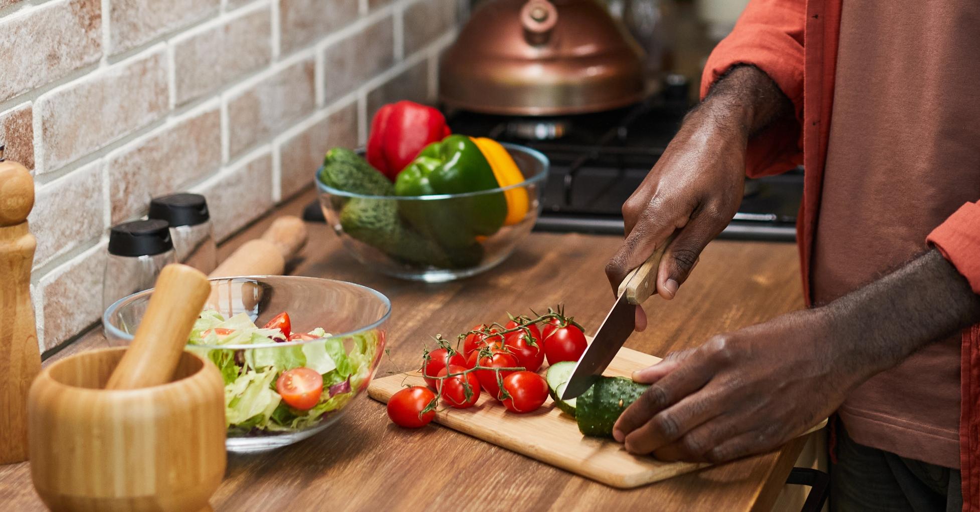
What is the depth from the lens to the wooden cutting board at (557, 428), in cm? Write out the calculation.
Edges: (366, 391), (659, 359)
Actual size across the line of sight ≈ 17.5 cm
Size in pixels = √((659 − 366)² + (391 − 359)²) = 295 px
Focal length ≈ 1860 px
Distance = focal length × actual size ÷ size in pixels = 1860 × 17.5 ÷ 295 = 110.3 cm
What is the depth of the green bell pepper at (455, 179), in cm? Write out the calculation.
Edges: (425, 147), (468, 243)
Actual size across the line of sight ≈ 7.6 cm
Size in pixels = √((468 − 425)² + (243 − 147)²) = 105 px
Distance = focal length × actual size ÷ size in pixels = 1860 × 7.6 ÷ 105 = 134.6 cm
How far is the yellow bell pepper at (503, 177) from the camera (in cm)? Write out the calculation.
Edges: (485, 137), (519, 223)
Actual size across the line of sight ≈ 7.0 cm
Size in pixels = √((519 − 485)² + (223 − 137)²) = 92 px
Distance = focal length × actual size ÷ size in pixels = 1860 × 7.0 ÷ 92 = 141.5 cm
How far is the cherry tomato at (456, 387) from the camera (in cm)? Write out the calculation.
Edges: (459, 366), (459, 408)
Actual size across the line of sight ≈ 2.6 cm
Size in pixels = 408 − 366 = 42 px
Distance = focal length × actual size ÷ size in pixels = 1860 × 2.6 ÷ 42 = 115.1 cm
